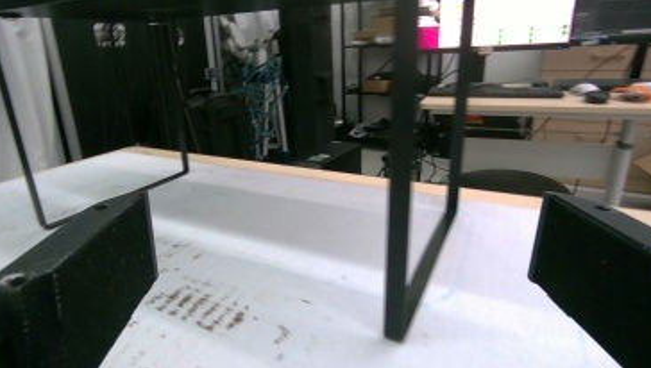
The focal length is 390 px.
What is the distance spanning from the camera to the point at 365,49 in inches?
129.70

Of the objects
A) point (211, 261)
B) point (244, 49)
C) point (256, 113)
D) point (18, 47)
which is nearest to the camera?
point (211, 261)

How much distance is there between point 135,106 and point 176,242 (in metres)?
1.947

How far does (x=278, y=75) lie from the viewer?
2450 millimetres

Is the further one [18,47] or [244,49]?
[244,49]

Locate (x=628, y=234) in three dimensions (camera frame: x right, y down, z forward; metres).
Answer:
(0.056, 0.009, 0.074)

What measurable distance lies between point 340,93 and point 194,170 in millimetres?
2878

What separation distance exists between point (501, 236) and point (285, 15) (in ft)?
7.765

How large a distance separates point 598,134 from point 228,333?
7.640 feet

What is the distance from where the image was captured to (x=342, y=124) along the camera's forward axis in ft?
11.100

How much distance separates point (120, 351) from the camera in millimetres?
223

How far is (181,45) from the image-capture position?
223.7 centimetres

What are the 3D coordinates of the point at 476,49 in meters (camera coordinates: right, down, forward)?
(0.571, -0.513, 1.497)

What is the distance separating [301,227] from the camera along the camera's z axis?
37.1 cm

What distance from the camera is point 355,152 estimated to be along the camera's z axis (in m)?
1.948

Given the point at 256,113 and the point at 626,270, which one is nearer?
the point at 626,270

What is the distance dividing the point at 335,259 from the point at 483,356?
131 mm

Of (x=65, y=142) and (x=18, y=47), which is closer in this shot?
(x=18, y=47)

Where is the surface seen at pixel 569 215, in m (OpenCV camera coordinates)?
(0.052, 0.007, 0.086)

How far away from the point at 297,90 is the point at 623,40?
1.652 metres

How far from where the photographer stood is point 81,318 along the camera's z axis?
63 mm

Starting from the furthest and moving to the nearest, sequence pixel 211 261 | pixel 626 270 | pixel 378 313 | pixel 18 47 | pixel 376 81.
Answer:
pixel 376 81 → pixel 18 47 → pixel 211 261 → pixel 378 313 → pixel 626 270

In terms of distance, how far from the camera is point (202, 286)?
0.283 m
